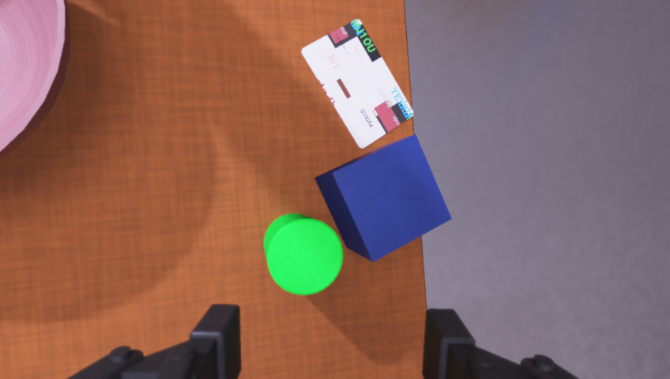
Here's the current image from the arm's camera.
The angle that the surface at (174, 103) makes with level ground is 0 degrees.
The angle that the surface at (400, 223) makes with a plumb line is 90 degrees.
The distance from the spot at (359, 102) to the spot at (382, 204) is 4 inches.
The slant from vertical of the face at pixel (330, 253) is 90 degrees.
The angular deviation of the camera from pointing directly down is 14 degrees.
